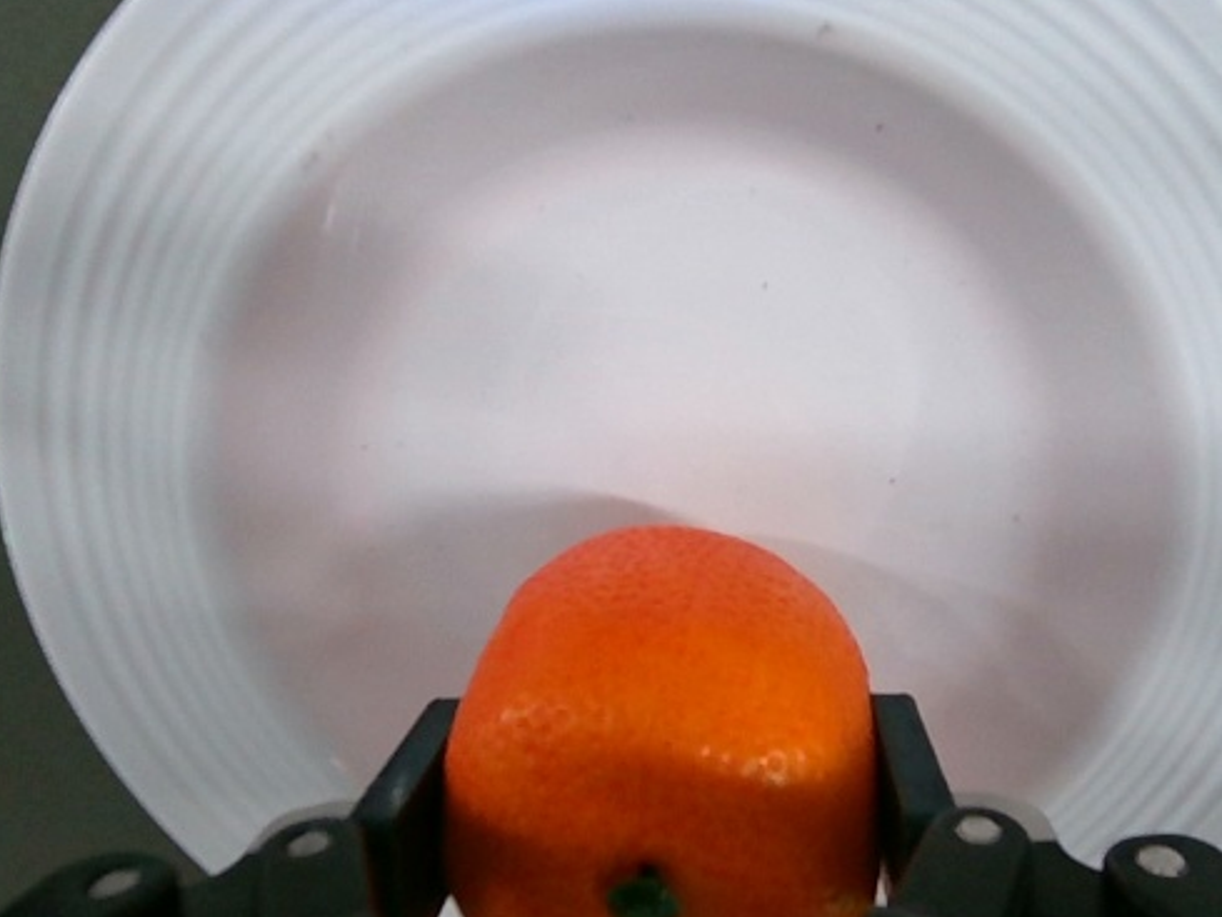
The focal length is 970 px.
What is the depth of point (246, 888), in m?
0.11
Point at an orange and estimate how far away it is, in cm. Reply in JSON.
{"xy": [663, 765], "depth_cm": 12.3}
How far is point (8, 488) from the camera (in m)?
0.15
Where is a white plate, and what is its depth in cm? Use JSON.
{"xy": [808, 181], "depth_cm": 16.0}
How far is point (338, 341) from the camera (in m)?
0.16
